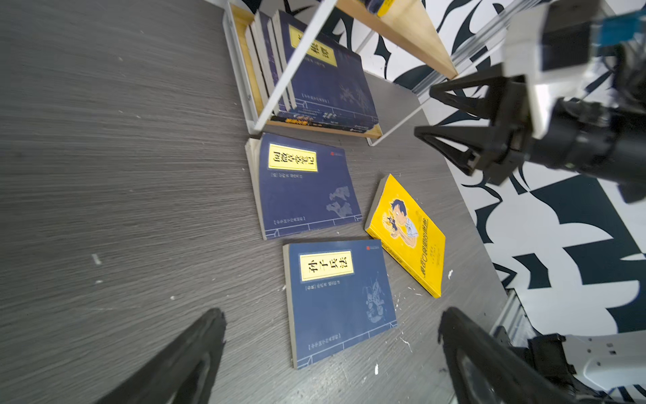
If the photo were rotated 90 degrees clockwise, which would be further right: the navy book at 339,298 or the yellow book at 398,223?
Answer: the yellow book
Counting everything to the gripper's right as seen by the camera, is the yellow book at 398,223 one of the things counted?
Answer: yes
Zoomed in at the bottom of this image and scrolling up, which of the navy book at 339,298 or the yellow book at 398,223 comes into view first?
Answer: the navy book
